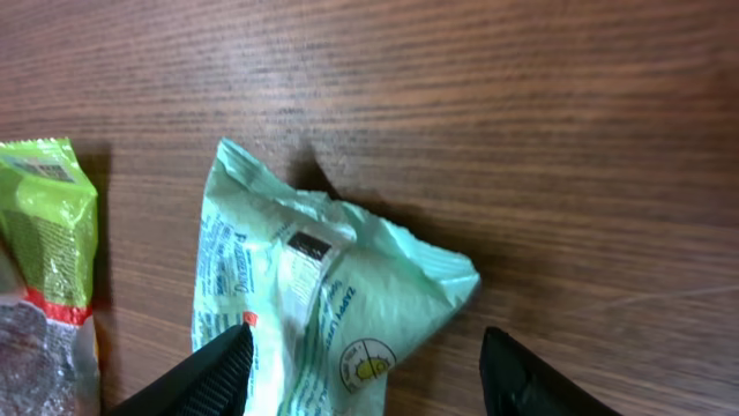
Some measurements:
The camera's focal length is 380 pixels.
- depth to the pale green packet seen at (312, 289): 3.4 inches
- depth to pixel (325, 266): 3.4 inches
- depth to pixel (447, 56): 4.0 inches
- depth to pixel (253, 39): 4.9 inches
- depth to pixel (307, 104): 4.7 inches
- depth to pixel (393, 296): 3.4 inches
